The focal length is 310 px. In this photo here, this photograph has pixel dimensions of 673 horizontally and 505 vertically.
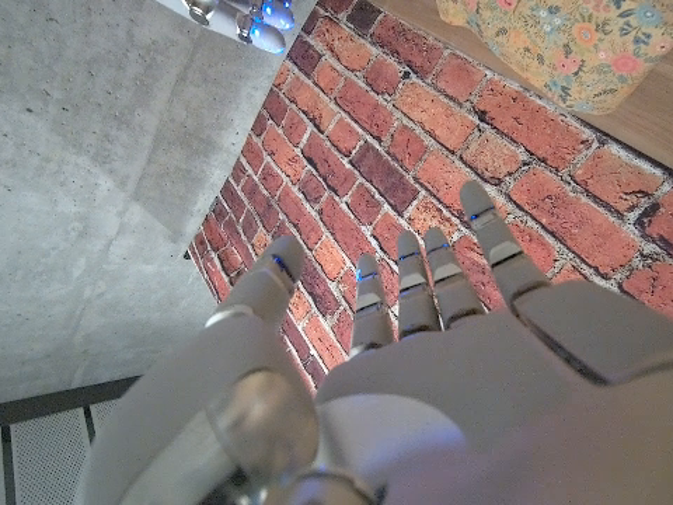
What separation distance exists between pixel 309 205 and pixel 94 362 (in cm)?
105.5

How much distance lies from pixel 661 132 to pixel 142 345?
1571 mm

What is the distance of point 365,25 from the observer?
27.07 inches

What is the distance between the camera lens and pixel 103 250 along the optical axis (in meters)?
0.99

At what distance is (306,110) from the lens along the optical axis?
0.78 meters

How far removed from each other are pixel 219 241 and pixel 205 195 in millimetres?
168

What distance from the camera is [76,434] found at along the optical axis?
1.16m

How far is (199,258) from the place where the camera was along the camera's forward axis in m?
1.06

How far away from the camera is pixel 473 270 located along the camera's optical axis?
0.49 meters

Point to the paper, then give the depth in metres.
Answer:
(579,41), 0.259 metres

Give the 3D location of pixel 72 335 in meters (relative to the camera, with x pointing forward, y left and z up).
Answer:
(1.113, 0.851, -0.252)

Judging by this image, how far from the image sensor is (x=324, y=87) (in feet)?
2.46

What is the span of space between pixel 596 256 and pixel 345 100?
21.87 inches

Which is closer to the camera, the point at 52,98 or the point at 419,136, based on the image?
the point at 419,136

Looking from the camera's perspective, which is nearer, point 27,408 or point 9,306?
point 9,306

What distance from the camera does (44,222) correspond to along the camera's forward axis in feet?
2.85

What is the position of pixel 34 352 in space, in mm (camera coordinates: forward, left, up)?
(1076, 931, -290)

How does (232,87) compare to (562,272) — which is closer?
(562,272)
